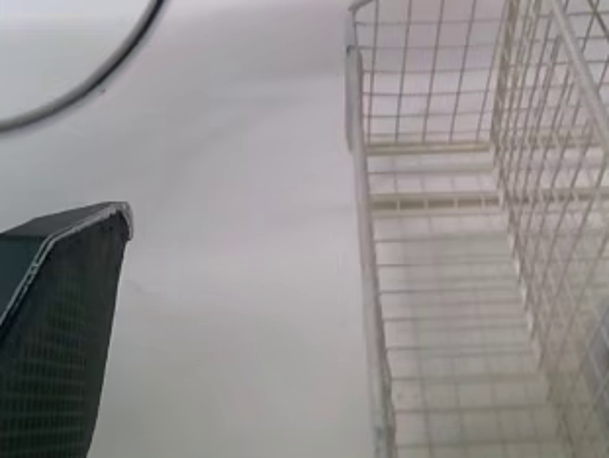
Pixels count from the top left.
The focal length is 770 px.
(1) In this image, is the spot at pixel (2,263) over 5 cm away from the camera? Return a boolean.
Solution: true
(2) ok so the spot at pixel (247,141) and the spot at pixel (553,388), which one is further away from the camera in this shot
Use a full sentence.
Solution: Given the spot at pixel (247,141) and the spot at pixel (553,388), the farther one from the lens is the spot at pixel (247,141).
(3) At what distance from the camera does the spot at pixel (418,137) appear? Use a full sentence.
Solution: From the lens, the spot at pixel (418,137) is about 36.9 cm away.
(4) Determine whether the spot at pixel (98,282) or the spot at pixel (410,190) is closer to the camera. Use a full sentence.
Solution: For the spot at pixel (98,282) versus the spot at pixel (410,190), closer to the camera is the spot at pixel (98,282).
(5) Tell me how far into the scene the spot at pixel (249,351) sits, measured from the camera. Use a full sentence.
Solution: The spot at pixel (249,351) is at a depth of 30.3 cm.
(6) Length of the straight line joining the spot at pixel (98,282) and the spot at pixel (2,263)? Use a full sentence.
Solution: Measured point to point, the spot at pixel (98,282) and the spot at pixel (2,263) are 1.7 cm apart.
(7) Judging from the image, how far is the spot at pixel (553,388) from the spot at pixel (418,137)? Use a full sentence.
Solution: The estimated distance from the spot at pixel (418,137) to the spot at pixel (553,388) is 14.2 cm.
